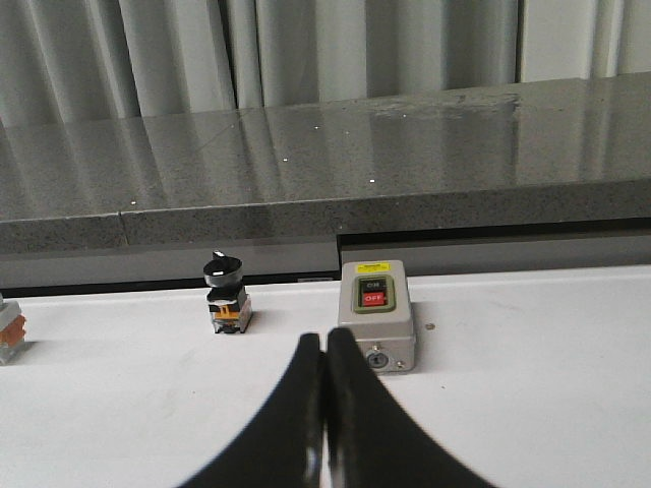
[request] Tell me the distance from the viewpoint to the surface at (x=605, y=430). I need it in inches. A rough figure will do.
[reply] 13 inches
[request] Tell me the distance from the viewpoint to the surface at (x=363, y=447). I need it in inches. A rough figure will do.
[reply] 3 inches
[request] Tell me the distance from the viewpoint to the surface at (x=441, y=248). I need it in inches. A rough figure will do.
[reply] 20 inches
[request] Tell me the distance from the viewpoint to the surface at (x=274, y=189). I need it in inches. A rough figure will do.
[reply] 21 inches
